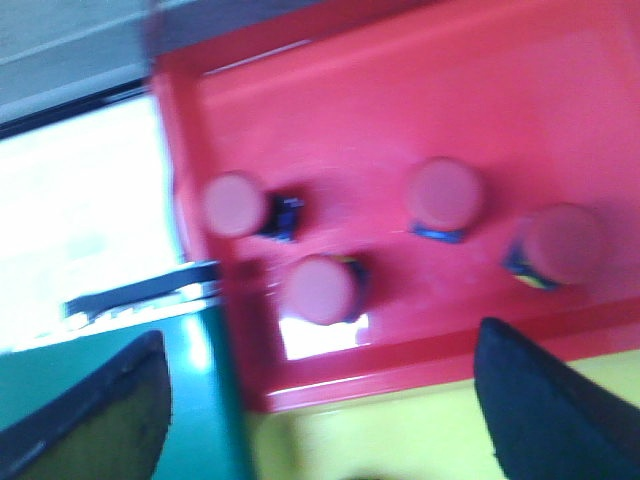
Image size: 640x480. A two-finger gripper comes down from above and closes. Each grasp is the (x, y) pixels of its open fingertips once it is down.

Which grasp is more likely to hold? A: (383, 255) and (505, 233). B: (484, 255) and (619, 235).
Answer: B

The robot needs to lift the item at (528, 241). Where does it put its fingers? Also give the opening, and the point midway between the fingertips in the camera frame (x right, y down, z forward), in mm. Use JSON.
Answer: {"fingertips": [[531, 191], [571, 304]], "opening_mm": 62, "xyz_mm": [123, 10, 260]}

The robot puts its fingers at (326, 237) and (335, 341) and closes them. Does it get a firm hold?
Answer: Yes

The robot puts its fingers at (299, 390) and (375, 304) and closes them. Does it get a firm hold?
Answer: No

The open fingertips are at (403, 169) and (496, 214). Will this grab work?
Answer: Yes

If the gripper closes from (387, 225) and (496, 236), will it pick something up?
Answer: Yes

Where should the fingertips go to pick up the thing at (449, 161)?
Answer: [[388, 192], [499, 213]]

